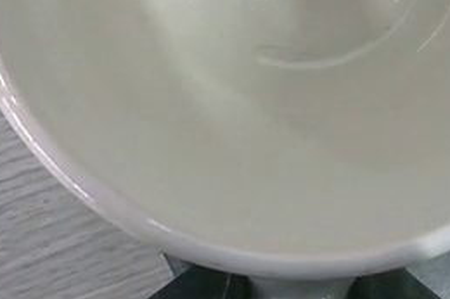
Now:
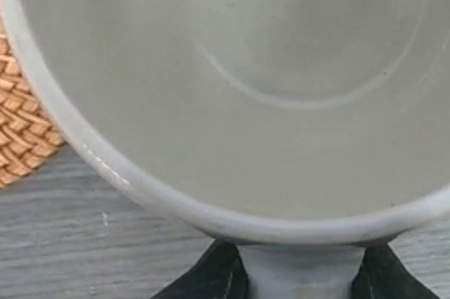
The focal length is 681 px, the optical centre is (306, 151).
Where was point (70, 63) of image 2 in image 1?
moved
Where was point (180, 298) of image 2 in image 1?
on the gripper
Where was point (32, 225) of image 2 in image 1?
out of view
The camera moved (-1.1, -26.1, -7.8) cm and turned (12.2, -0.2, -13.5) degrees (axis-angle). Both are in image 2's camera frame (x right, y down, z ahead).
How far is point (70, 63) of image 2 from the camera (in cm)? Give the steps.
In image 1: it moved, so can't triangulate
Depth ≈ 10.3 cm
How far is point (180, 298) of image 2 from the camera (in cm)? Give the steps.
In image 1: it moves with the camera, so can't triangulate
Depth ≈ 9.5 cm
